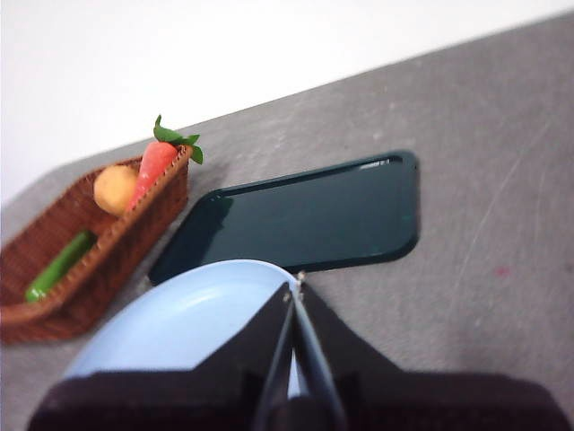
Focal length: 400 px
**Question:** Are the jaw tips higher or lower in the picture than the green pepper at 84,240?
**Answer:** Lower

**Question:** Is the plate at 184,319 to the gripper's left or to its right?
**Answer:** Left

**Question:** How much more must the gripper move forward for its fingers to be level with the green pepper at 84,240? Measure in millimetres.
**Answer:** 325 mm

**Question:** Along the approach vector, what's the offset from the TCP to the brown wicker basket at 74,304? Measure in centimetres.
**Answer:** 19.4 cm

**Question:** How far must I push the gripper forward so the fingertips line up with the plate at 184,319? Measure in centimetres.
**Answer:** 17.4 cm

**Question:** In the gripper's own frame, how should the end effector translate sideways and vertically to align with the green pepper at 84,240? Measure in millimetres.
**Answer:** Left 243 mm, down 127 mm

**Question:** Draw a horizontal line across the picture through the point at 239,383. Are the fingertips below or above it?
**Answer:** Above

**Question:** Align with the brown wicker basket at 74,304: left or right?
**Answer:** Left

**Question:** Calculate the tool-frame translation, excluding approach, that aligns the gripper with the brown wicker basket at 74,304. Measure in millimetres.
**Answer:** Left 189 mm, down 127 mm

